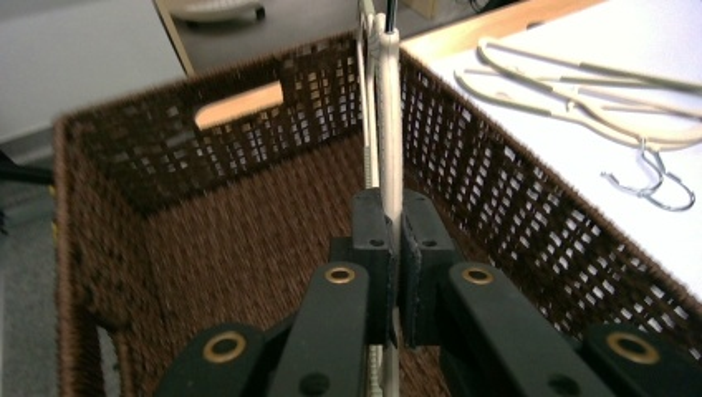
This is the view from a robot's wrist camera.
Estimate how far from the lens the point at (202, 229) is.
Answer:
0.328 metres.
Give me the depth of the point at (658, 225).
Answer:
0.328 metres.
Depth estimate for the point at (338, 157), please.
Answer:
0.376 metres.
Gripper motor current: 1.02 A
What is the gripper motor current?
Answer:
1.02 A
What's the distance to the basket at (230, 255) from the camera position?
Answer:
0.312 metres.
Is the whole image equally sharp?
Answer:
No, some parts, such as the left edge, look blurrier than others.
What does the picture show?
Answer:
A black gripper holds a cream hanger over a brown woven basket, with more hangers lying on a white surface to the right.
